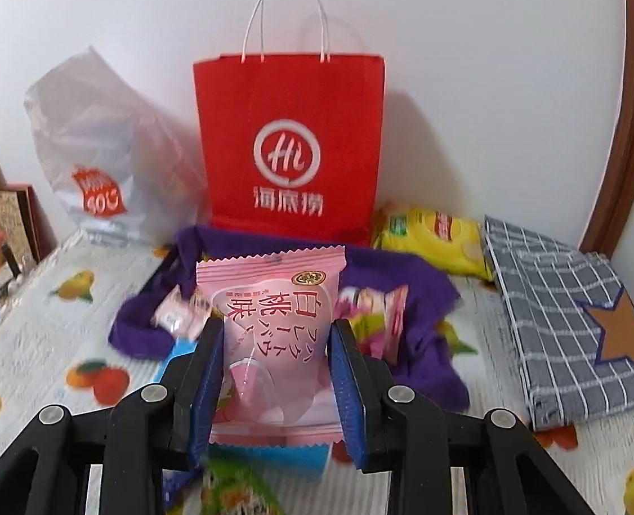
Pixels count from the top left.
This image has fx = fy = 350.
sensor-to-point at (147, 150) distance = 41.3 centimeters
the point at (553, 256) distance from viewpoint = 48.1 centimeters
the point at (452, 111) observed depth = 46.4 centimeters
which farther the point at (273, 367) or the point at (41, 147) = The point at (41, 147)
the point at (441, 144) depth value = 49.5 centimeters
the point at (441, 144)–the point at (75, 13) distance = 69.3 centimeters
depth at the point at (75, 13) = 39.9 centimeters
